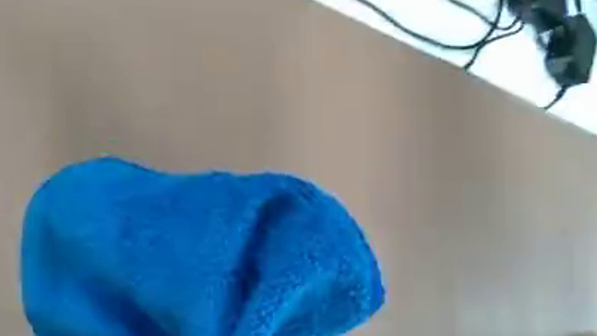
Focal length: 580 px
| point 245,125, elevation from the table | 0 in |
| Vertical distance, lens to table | 13 in |
